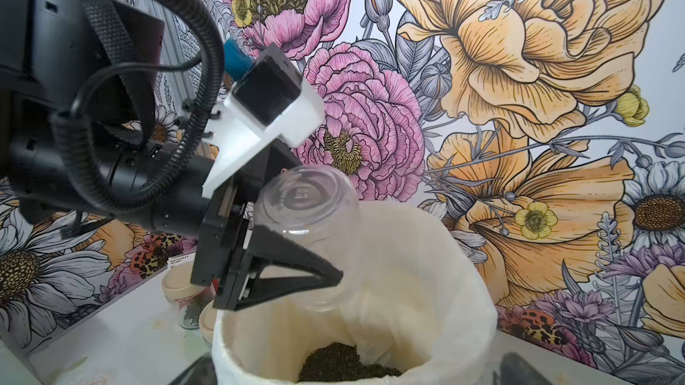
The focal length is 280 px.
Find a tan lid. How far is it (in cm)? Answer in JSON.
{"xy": [176, 284], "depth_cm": 54.9}
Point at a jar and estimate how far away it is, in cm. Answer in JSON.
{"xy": [306, 205], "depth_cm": 22.7}
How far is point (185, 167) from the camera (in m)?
0.194
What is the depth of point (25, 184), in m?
0.165
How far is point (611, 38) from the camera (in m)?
0.349
